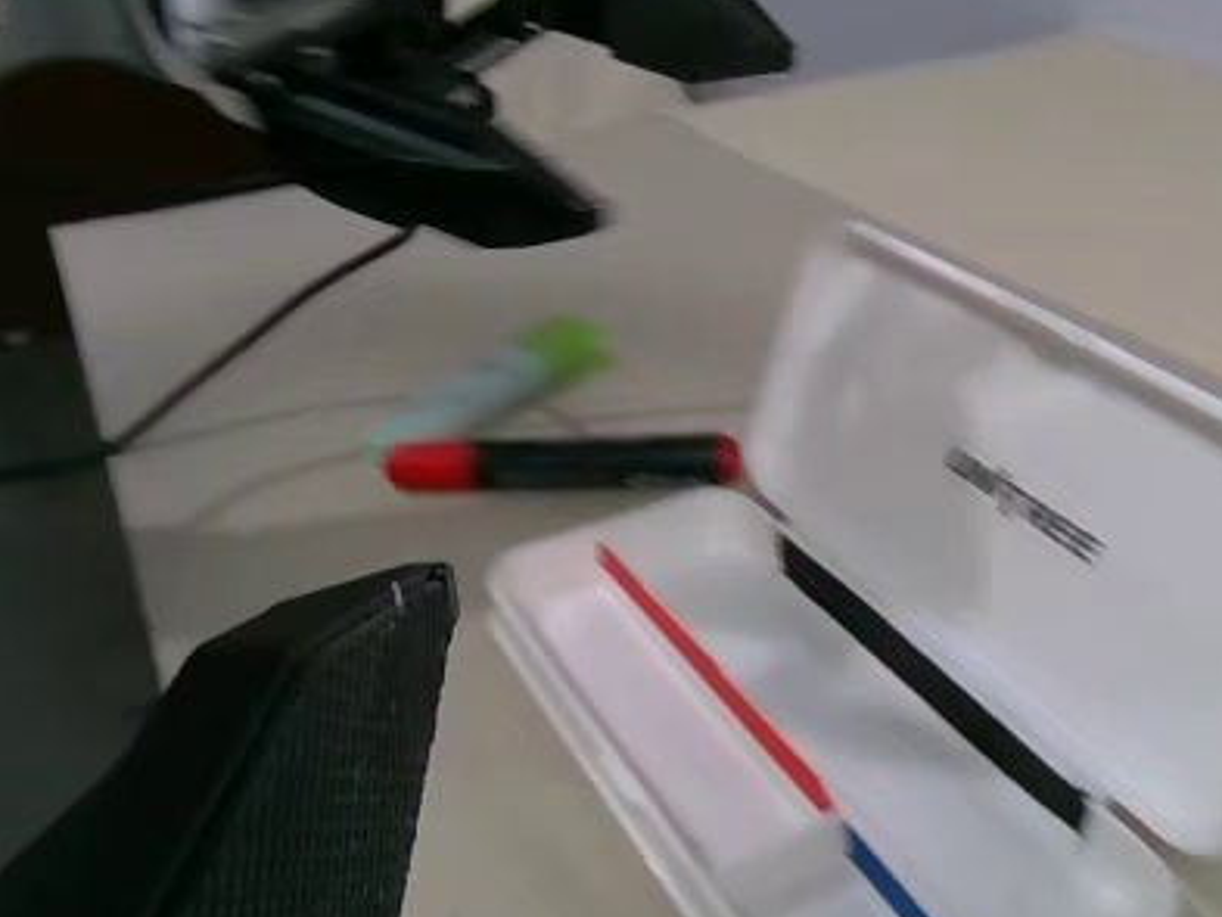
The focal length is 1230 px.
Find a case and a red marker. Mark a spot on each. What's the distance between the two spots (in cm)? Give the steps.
Case: pixel (872, 694), depth ≈ 31.6 cm
Red marker: pixel (601, 461), depth ≈ 41.8 cm
Difference in the image plane ≈ 10.5 cm
Depth difference = 41.8 - 31.6 = 10.2 cm
Straight-line distance = √(difference in the image plane² + depth difference²) = √(10.5² + 10.2²) = 14.6 cm
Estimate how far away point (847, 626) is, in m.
0.341
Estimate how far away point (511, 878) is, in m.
0.278
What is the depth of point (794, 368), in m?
0.376
